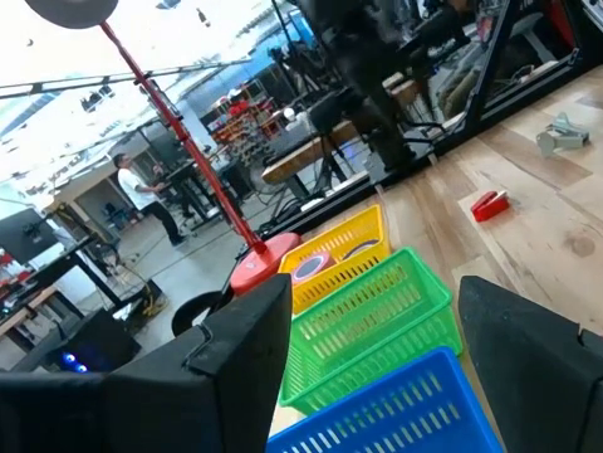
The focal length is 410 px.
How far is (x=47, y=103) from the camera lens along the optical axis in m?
4.260

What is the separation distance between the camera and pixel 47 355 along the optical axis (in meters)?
3.157

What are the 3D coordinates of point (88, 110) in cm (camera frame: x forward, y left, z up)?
(445.3, 218.3, 120.2)

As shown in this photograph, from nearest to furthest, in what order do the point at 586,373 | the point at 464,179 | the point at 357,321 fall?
the point at 586,373 < the point at 357,321 < the point at 464,179

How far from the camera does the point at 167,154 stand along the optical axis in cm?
447.7

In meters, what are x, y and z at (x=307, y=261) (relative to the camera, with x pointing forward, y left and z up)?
(0.538, -0.009, -0.046)

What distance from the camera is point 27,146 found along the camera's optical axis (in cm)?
419.3

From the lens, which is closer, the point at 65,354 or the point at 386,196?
the point at 386,196

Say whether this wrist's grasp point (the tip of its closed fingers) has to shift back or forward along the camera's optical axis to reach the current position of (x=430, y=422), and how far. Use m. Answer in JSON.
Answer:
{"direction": "forward", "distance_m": 0.157}

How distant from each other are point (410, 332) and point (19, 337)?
372.6 cm

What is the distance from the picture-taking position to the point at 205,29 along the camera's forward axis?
419.9 centimetres

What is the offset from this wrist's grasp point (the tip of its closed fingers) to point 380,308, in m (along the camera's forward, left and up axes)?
(0.299, -0.058, -0.063)

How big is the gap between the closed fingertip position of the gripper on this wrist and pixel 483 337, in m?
0.028

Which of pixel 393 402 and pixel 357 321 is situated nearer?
pixel 393 402

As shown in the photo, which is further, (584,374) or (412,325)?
(412,325)

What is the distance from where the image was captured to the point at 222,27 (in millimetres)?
4193

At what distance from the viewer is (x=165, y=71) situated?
4.234 m

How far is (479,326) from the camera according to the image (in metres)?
0.091

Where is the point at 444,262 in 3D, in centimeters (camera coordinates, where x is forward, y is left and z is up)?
(43.5, -15.8, -4.0)

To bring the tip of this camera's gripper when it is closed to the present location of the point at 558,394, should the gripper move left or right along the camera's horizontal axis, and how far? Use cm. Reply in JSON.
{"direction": "right", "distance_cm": 2.0}

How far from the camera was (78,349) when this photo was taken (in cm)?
330.6

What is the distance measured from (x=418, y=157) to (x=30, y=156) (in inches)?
177.61

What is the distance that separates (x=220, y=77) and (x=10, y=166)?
2.126 meters

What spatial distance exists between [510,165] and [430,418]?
0.403 metres

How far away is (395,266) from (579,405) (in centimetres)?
34.2

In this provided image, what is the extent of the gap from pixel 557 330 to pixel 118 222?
4.780 meters

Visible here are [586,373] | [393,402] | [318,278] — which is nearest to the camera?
[586,373]
